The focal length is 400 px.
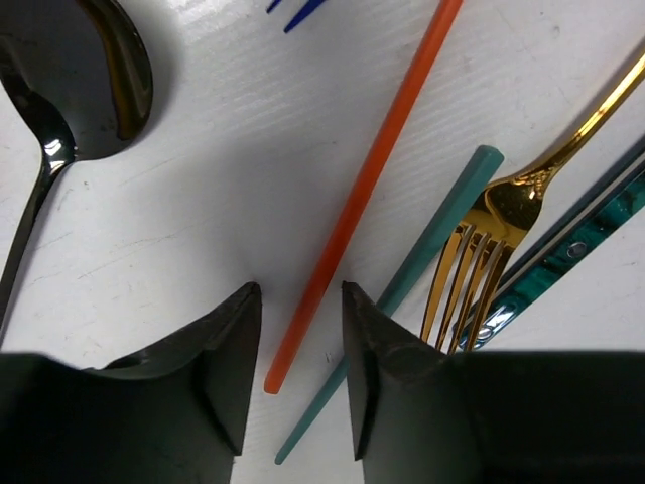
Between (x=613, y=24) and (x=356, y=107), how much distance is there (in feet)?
0.232

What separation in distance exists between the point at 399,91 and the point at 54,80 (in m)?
0.087

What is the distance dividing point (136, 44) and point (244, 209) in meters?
0.057

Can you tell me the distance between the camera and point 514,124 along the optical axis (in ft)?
0.388

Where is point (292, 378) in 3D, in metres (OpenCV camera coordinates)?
(-0.010, 0.060, 0.178)

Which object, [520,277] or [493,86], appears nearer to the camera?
[493,86]

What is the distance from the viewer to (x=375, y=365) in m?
0.073

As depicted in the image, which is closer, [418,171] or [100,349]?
[418,171]

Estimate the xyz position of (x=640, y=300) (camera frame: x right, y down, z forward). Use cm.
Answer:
(13.3, 2.3, 16.0)

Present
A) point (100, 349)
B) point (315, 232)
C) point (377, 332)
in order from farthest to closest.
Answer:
point (100, 349), point (315, 232), point (377, 332)

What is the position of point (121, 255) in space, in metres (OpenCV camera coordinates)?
(-0.068, 0.003, 0.138)

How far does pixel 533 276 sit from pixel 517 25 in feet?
0.272

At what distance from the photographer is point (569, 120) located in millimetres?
118

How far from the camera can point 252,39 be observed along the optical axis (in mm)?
103

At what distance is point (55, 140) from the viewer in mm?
106

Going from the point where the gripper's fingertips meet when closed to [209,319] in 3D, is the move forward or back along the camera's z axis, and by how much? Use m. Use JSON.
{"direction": "back", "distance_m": 0.047}

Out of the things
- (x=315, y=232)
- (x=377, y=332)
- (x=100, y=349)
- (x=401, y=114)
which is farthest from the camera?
(x=100, y=349)

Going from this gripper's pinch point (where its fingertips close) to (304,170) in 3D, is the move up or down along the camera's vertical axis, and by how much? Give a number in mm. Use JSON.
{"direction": "up", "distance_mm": 40}

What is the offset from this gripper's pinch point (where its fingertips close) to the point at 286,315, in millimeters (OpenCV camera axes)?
(-6, 11, 7)

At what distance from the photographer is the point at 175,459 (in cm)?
6.8

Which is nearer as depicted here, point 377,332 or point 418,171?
point 377,332

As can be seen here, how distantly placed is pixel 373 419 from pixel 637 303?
15.5 cm

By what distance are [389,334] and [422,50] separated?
0.075m

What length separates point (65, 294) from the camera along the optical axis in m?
0.147

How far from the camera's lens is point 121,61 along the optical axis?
87 millimetres

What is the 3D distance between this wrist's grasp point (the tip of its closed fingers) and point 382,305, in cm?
3.2

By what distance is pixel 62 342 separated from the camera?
0.524 ft
